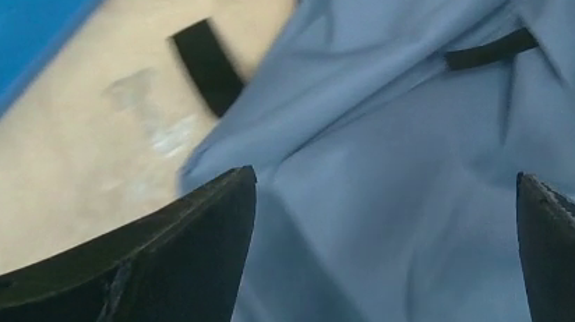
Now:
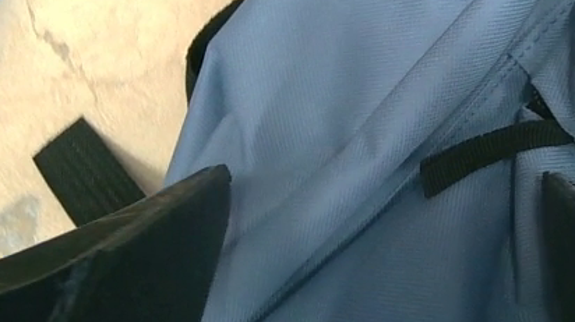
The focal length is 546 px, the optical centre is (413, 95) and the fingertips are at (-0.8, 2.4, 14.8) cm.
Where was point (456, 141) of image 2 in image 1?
[473, 43]
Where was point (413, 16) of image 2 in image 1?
out of view
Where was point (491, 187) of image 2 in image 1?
[496, 72]
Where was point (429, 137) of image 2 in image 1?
[453, 40]
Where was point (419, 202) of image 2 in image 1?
[443, 76]
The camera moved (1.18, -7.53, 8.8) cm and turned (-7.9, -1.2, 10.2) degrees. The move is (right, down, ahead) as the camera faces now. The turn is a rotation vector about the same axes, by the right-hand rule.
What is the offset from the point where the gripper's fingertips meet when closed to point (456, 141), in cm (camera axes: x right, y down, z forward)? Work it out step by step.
Match in image 1: (473, 43)
Lens distortion: small
Without the rotation = (473, 43) rotated by (7.9, 1.2, -10.2) degrees = (469, -46)
Disparity in y = -46 - 141 = -187 px
Pixels from centre = -46 - 95 = -141 px
Depth = (focal length × move down - pixels from centre × move ahead) / disparity = (546 × (-7.53) - (-141) × 8.8) / (-187) = (-4111.38 - (-1240.8)) / (-187) = -2870.58 / (-187) = 15.4 cm
Right of the camera = (x - centre x) × depth / focal length = (456 - 413) × 15.4 / 546 = 1.2 cm
Down from the camera = (y - centre y) × depth / focal length = (141 - 95) × 15.4 / 546 = 1.3 cm
Offset = (right, down, depth) - fingertips = (1.2, 1.3, 15.4) - (-0.8, 2.4, 14.8) = (2.0, -1.1, 0.6) cm
Is that point where the fingertips would close? maybe
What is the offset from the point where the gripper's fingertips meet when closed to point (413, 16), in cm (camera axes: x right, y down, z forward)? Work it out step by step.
Match in image 1: out of view, so can't triangulate
Estimated depth ≈ 15.9 cm
Right of the camera = (x - centre x) × depth / focal length = (413 - 413) × 15.9 / 546 = 0.0 cm
Down from the camera = (y - centre y) × depth / focal length = (16 - 95) × 15.9 / 546 = -2.3 cm
Offset = (right, down, depth) - fingertips = (0.0, -2.3, 15.9) - (-0.8, 2.4, 14.8) = (0.8, -4.7, 1.1) cm
Is that point where the fingertips would close? no
